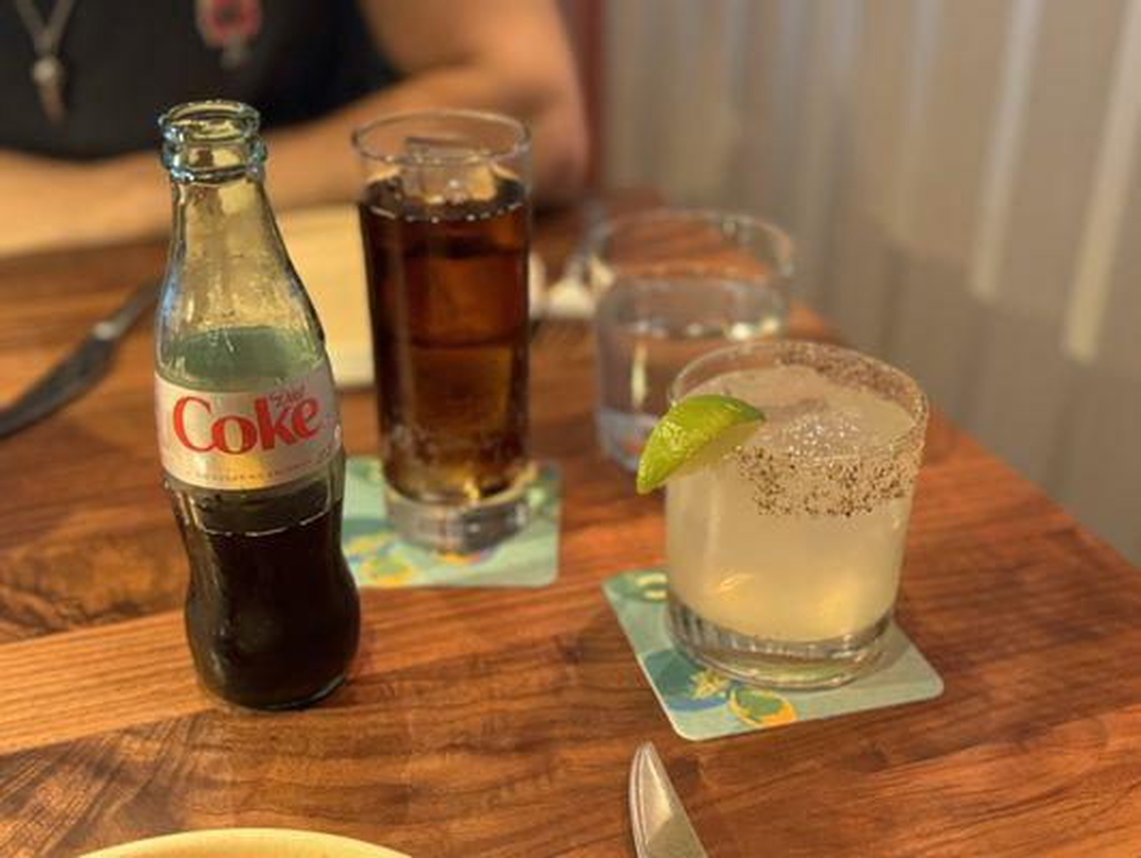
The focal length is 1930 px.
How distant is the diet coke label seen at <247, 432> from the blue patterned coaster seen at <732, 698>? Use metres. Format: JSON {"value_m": 0.180}
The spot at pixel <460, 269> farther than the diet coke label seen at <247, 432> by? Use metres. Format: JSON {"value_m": 0.100}
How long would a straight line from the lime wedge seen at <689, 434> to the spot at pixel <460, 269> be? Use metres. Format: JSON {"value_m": 0.125}
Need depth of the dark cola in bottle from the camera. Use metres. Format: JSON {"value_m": 0.580}
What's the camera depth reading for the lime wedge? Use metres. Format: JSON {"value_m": 0.598}
